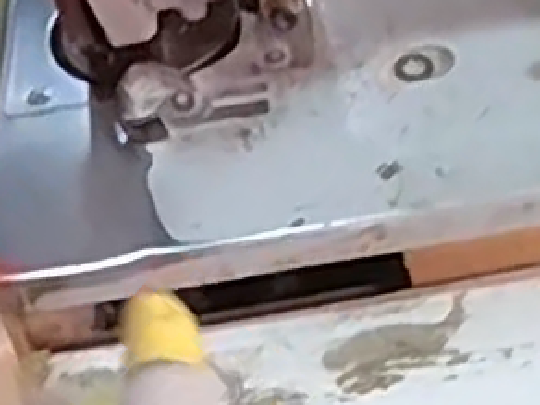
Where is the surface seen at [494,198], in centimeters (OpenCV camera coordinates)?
(7.3, -0.1, 35.7)

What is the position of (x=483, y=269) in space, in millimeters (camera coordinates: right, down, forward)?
(78, 24, 400)

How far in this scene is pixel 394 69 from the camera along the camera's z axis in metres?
0.402

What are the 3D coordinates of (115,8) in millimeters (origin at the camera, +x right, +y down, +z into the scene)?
(-52, -66, 387)

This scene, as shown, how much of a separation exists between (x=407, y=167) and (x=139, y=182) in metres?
0.093

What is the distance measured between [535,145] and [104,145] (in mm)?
152

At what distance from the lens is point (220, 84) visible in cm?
40.6

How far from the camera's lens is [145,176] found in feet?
1.272

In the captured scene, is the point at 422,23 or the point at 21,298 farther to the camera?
the point at 422,23

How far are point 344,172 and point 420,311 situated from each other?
0.061 m

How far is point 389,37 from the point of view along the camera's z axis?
1.351 ft

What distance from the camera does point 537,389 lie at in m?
0.365

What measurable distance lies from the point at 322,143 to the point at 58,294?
10.2 cm

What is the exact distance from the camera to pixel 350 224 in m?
0.360

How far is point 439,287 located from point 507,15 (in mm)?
106

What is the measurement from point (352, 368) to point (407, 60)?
0.375ft

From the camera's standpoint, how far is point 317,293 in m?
0.405

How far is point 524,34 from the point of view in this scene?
402 mm

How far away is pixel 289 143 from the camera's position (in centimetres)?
38.6
